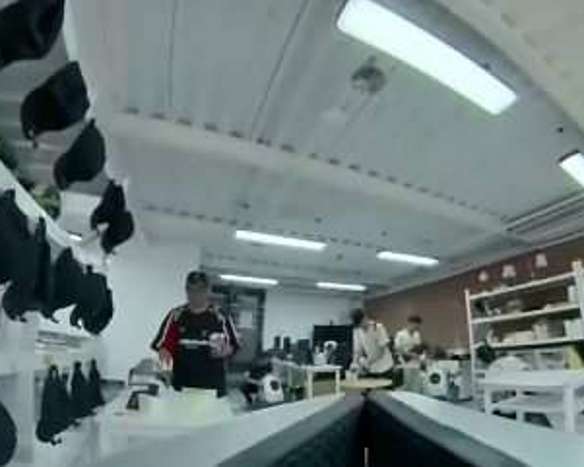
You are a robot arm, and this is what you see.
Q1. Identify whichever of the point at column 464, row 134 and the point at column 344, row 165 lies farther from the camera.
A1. point at column 344, row 165

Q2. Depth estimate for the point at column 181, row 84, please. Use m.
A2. 2.11

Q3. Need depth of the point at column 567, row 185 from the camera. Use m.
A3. 2.61

